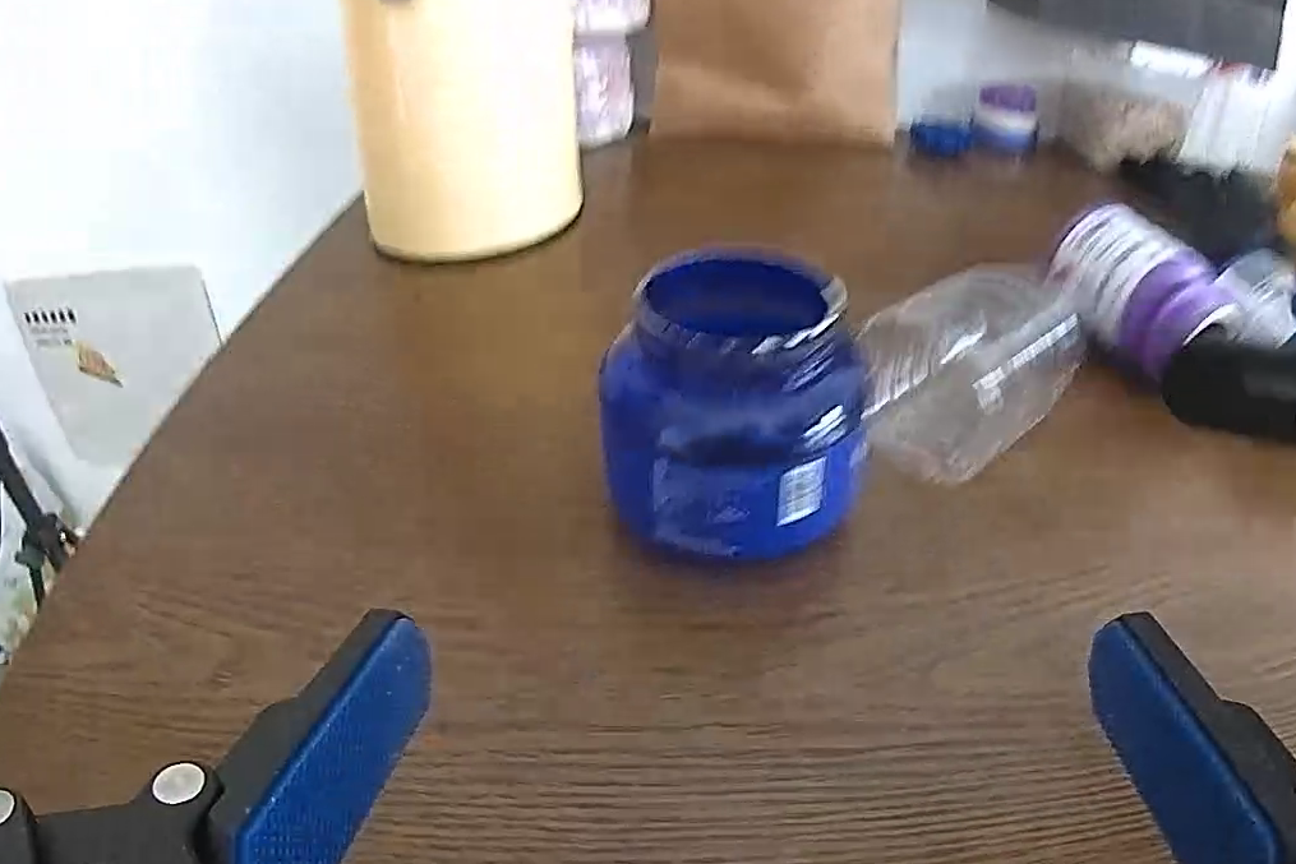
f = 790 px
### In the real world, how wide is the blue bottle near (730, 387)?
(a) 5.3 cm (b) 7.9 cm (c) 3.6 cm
(b)

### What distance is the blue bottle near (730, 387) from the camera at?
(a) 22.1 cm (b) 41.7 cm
(a)

